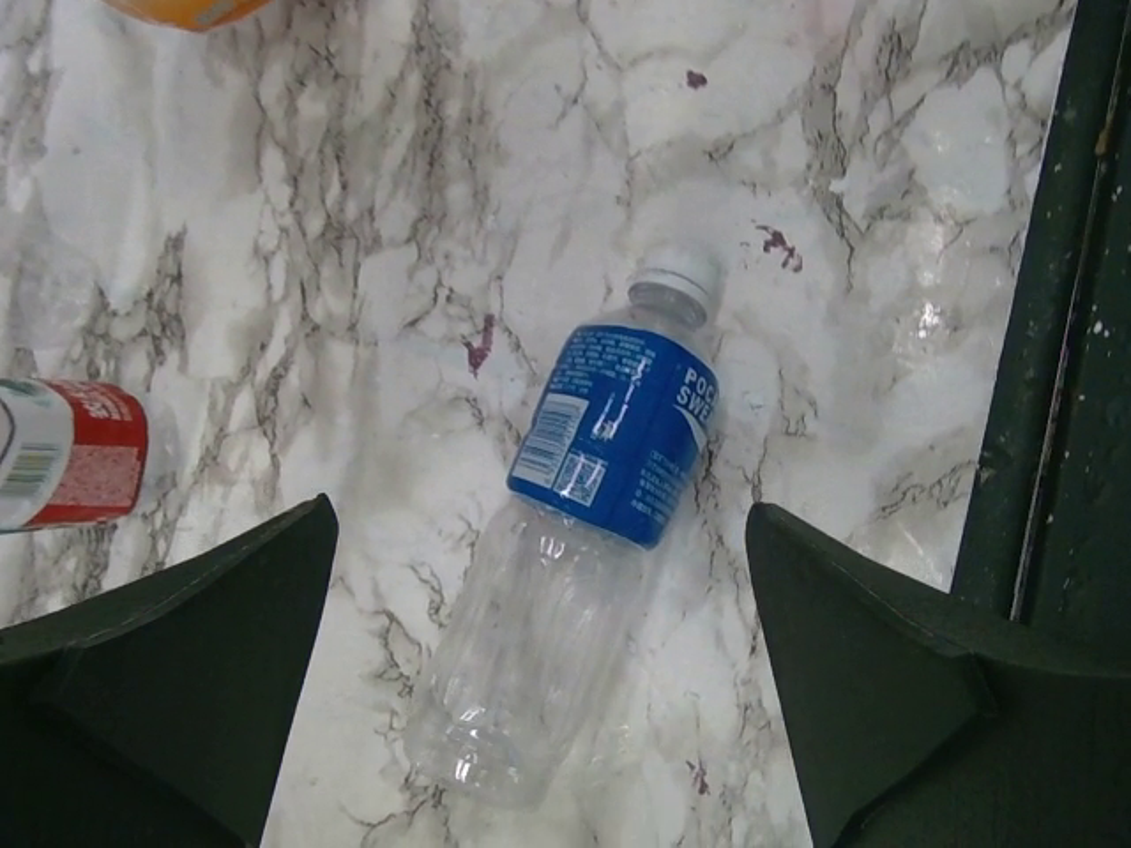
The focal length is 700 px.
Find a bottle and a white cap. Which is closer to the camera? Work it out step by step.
Bottle: pixel (516, 675), depth: about 29.8 cm
White cap: pixel (684, 265), depth: about 26.3 cm
Compare the depths: 26.3 < 29.8
Closer: white cap
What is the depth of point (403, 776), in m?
0.31
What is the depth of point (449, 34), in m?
0.32
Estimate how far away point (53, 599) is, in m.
0.35
